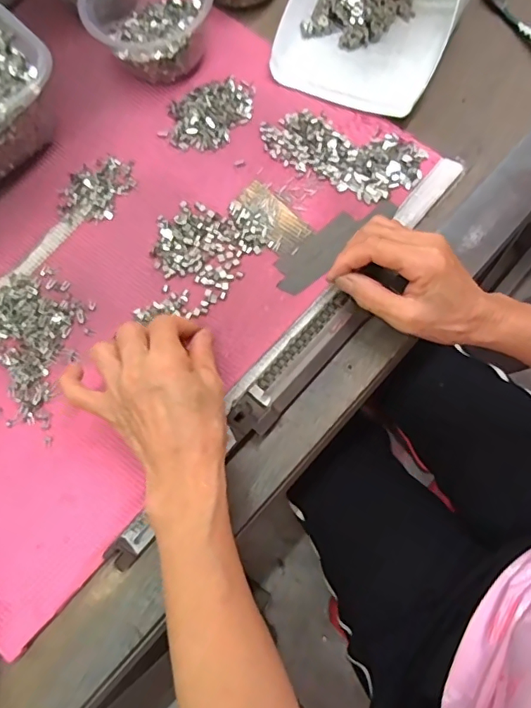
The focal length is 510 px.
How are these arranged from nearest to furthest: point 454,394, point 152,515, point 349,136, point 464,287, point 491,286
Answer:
point 152,515
point 464,287
point 349,136
point 454,394
point 491,286

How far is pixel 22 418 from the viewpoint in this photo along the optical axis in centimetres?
41.5

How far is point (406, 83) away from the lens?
459mm

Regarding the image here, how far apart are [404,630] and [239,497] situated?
260 mm

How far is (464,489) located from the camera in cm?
56.4

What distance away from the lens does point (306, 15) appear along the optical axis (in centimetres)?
49.4

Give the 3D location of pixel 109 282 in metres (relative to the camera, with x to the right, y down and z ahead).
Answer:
(-0.133, -0.061, 0.445)

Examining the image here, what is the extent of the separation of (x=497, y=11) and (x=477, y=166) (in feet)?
0.578

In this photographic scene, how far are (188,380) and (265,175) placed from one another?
0.720 feet

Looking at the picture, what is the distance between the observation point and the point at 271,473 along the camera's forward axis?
0.393 m

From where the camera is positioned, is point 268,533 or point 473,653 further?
point 268,533

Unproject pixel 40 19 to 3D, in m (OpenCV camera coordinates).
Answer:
(-0.235, -0.352, 0.554)

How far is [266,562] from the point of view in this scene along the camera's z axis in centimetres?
101.2

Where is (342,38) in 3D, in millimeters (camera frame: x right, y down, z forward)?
(74, -302, 489)

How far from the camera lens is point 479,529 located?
1.781 ft

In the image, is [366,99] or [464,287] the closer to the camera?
[464,287]

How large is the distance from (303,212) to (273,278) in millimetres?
67

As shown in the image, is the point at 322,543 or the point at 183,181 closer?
the point at 183,181

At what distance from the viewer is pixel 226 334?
1.377 ft

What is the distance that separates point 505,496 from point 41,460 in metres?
0.467

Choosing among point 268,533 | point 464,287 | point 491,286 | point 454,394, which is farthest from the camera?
point 491,286

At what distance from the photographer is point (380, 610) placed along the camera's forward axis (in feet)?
1.722

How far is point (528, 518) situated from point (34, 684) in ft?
1.572
